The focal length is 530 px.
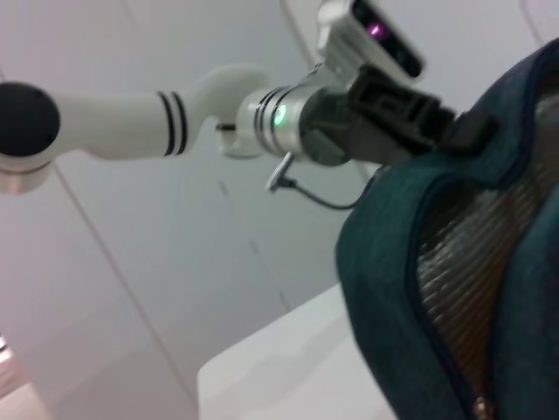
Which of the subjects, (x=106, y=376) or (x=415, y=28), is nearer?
(x=415, y=28)

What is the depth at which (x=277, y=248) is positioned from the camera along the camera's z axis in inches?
60.17

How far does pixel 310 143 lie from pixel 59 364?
1.284 meters

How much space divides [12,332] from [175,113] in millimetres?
1199

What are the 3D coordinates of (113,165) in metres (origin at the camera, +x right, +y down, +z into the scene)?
(-0.466, -0.128, 1.439)

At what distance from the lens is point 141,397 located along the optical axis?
1.503 m

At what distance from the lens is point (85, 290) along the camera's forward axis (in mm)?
1451

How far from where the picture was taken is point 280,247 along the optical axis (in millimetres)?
1529

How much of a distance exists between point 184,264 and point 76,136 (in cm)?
108.8

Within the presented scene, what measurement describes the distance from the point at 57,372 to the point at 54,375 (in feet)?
0.039

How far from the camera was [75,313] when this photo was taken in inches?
57.11

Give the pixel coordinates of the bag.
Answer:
(419, 262)

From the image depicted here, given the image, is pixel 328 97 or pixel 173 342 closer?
pixel 328 97

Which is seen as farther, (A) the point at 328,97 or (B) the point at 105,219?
(B) the point at 105,219

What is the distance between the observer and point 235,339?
1.537 meters

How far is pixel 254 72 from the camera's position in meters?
0.526

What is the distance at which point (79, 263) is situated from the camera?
1443 millimetres

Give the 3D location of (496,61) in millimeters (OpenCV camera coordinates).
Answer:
(283, -202, 716)
